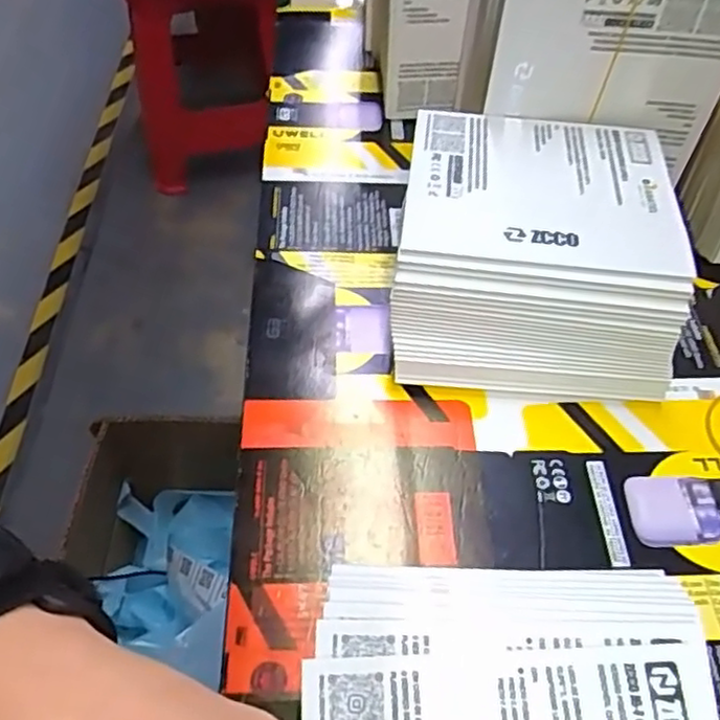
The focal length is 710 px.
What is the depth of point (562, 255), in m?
0.310
